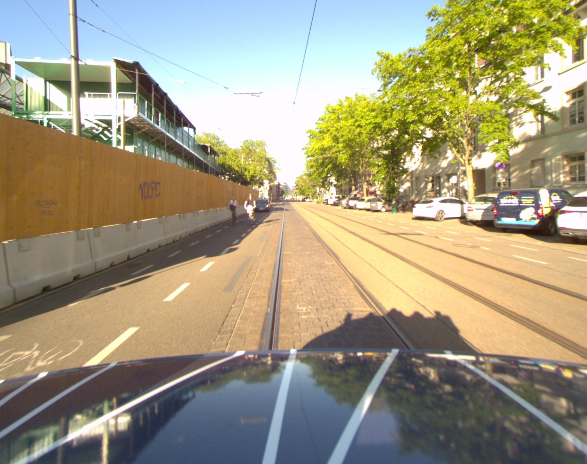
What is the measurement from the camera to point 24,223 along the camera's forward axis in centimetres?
516

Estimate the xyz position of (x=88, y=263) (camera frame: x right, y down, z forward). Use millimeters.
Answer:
(-4580, 677, 6832)

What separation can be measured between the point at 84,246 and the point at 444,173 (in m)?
28.5

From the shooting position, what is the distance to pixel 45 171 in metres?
5.51

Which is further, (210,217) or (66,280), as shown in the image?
(210,217)

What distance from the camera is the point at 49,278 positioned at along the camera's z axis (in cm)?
573

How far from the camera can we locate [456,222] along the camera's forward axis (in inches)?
757

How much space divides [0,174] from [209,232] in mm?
11073

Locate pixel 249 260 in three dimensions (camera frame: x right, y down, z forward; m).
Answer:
(-1.23, 0.75, 8.46)

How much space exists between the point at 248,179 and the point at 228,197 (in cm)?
3257

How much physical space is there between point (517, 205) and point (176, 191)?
1334cm

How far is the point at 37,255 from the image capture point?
5459 mm

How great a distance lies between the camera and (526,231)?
37.1 feet

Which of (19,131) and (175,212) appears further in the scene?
(175,212)

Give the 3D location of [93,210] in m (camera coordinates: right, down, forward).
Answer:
(-4.65, -0.52, 6.97)

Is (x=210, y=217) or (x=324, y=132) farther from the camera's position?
(x=324, y=132)

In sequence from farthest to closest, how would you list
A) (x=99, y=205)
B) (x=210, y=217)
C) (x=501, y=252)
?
(x=210, y=217)
(x=501, y=252)
(x=99, y=205)

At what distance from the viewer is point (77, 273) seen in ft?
20.9

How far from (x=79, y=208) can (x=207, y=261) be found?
130 inches

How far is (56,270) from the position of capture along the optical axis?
19.3 feet

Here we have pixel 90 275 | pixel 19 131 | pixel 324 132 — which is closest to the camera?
pixel 19 131

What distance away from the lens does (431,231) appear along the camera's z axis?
15.7m

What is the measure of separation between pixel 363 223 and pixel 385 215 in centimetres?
916
